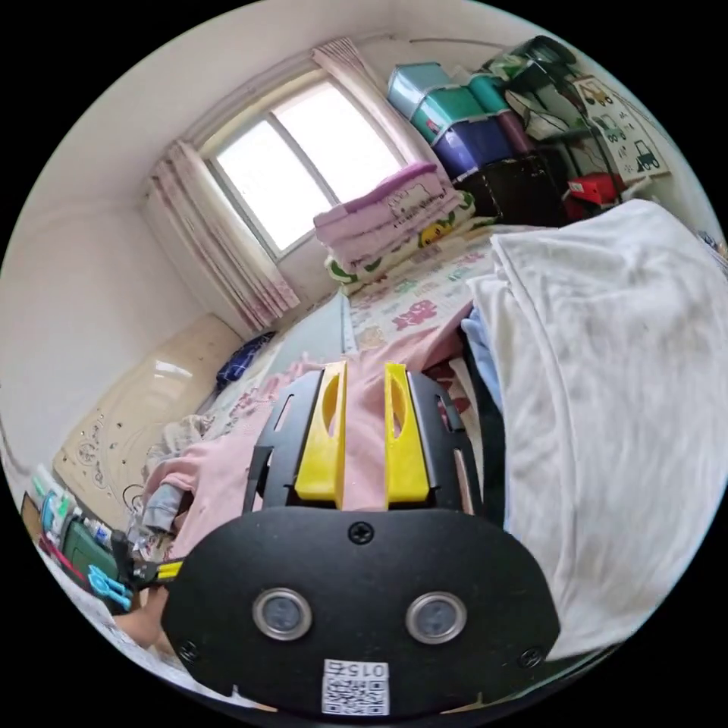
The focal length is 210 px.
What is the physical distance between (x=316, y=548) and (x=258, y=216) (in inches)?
96.80

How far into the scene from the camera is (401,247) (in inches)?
42.66

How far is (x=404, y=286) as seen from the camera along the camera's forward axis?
85.8cm

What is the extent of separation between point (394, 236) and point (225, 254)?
1.56m

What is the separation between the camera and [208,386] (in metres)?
1.53

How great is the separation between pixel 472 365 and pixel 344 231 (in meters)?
1.13

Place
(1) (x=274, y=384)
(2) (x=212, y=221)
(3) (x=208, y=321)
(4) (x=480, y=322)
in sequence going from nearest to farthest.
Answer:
(4) (x=480, y=322)
(1) (x=274, y=384)
(2) (x=212, y=221)
(3) (x=208, y=321)

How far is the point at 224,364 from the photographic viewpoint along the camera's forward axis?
175.9 cm

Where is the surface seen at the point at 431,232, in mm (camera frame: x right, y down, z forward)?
(392, -767, 1031)

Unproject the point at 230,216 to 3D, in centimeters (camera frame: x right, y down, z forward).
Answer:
(-116.4, -134.7, 140.3)

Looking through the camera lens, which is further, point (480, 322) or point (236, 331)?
point (236, 331)

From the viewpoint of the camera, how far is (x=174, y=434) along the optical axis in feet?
2.90

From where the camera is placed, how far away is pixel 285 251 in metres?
1.72

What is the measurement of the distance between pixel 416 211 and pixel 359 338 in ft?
2.85

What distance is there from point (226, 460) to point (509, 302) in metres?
0.73

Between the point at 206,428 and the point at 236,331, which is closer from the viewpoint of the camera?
the point at 206,428

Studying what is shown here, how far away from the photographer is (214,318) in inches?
75.30

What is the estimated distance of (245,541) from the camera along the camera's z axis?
40 mm

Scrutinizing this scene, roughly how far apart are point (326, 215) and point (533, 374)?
1243 mm

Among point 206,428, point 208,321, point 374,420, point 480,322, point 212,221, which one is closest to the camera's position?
point 480,322

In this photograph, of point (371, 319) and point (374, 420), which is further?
point (371, 319)

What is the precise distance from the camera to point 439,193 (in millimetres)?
909

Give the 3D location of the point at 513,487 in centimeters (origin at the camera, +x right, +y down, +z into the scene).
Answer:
(11.8, 9.2, 12.8)
